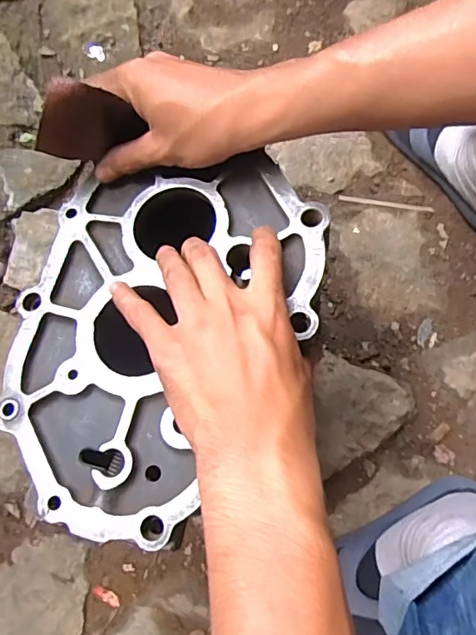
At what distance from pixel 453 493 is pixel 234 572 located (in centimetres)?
38.6

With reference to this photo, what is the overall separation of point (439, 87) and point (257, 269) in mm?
134

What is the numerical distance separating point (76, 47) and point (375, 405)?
22.99 inches

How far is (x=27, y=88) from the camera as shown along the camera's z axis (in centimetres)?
65.0

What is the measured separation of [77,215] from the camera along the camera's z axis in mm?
355

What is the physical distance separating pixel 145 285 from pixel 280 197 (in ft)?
0.350

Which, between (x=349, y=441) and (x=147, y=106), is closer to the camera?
(x=147, y=106)

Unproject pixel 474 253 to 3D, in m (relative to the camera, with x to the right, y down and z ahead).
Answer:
(0.283, -0.076, 0.598)

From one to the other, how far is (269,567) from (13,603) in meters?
0.471

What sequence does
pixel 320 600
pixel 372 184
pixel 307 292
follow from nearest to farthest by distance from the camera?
pixel 320 600
pixel 307 292
pixel 372 184

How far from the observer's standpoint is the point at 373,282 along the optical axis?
1.948 feet

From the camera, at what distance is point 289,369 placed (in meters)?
0.249

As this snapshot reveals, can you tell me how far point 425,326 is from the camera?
1.903ft

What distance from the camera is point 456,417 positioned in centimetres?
55.3

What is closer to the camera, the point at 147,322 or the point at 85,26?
the point at 147,322

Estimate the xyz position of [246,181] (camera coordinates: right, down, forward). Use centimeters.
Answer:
(0.6, -9.3, 34.8)

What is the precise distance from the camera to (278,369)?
0.246 metres

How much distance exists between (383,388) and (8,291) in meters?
0.444

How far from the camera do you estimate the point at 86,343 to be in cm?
32.2

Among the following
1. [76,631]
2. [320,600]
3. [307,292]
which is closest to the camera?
[320,600]

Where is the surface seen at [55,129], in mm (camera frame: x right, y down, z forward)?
(-115, -118, 324)

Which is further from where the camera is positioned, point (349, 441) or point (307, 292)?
point (349, 441)

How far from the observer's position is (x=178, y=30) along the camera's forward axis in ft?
2.210
